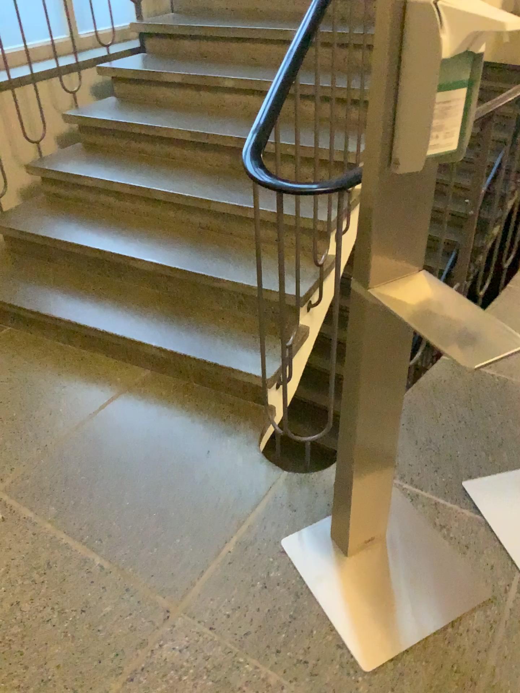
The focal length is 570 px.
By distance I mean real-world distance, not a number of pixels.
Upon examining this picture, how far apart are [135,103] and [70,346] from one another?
1460mm

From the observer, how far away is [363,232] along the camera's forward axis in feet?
3.35

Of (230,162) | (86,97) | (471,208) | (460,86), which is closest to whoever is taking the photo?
(460,86)

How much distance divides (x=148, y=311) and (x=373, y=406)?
1253 millimetres

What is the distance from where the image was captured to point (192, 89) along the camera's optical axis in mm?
2881

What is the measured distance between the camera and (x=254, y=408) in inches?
80.9

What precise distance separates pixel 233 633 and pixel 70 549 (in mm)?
516

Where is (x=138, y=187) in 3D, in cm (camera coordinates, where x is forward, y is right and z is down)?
(258, -54, -68)

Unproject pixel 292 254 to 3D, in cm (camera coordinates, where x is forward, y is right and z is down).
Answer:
(226, 13, -33)

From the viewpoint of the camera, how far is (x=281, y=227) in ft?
7.72

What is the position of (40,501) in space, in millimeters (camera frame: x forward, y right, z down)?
(1727, -656, 487)

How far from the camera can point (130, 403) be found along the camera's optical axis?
2076 mm

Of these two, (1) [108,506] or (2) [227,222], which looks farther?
(2) [227,222]

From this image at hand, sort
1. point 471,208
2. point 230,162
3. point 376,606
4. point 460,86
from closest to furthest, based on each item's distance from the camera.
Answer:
1. point 460,86
2. point 376,606
3. point 471,208
4. point 230,162

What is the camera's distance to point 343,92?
2.45 m

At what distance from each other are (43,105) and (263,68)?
1245 mm

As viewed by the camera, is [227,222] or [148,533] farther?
[227,222]

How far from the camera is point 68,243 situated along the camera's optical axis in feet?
8.28

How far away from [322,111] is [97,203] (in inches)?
44.6

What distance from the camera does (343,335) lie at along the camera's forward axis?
1.18m

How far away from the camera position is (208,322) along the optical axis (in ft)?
7.23

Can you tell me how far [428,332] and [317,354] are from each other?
98 centimetres

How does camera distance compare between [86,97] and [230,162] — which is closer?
[230,162]
